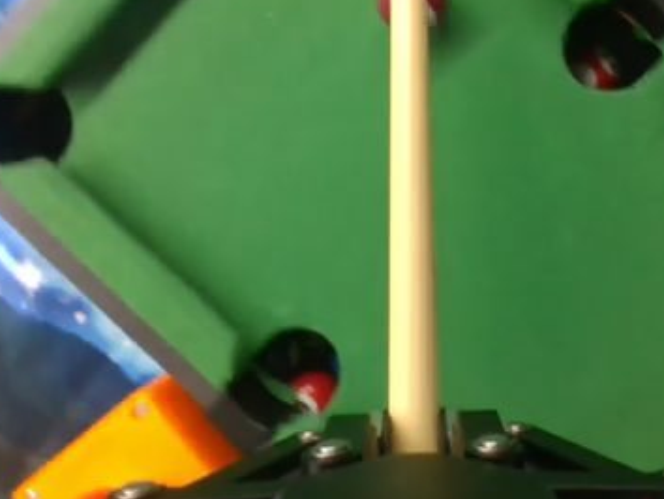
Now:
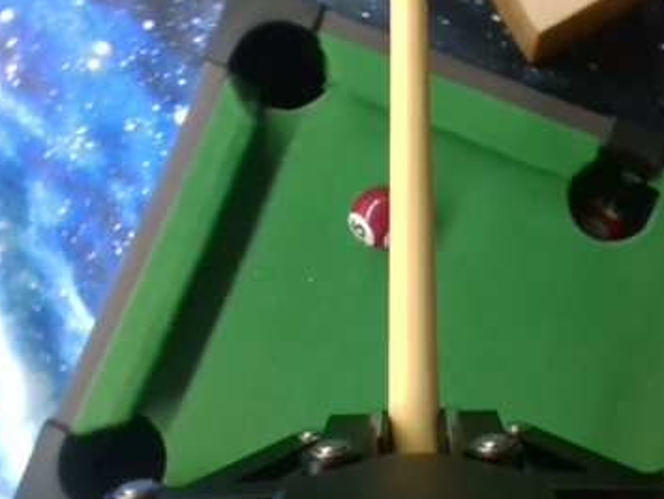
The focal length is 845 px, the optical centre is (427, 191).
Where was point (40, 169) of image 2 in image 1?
out of view
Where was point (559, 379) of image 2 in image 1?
[486, 208]
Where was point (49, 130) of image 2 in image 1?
out of view
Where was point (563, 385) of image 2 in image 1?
[488, 215]
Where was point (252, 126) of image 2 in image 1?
out of view
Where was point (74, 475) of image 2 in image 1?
out of view
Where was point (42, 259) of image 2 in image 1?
out of view
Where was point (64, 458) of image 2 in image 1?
out of view
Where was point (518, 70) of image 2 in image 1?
out of view
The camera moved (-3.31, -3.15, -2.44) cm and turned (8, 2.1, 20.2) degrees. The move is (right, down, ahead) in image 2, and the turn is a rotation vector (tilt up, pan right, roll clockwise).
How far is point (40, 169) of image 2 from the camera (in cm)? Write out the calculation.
In image 1: out of view, so can't triangulate
Depth ≈ 40.6 cm
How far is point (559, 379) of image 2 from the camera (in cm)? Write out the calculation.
In image 1: (486, 208)
Lens distortion: small
Corrected for the turn = (486, 208) rotated by (-8, -2.1, -20.2) degrees = (479, 308)
Shift in x = 479 − 559 = -80 px
Pixels from centre = 479 − 427 = 52 px
Depth = (focal length × move right − pixels from centre × move ahead) ÷ shift = (845 × (-3.31) − 52 × (-2.44)) ÷ (-80) = (-2796.95 − (-126.88)) ÷ (-80) = -2670.07 ÷ (-80) = 33.4 cm
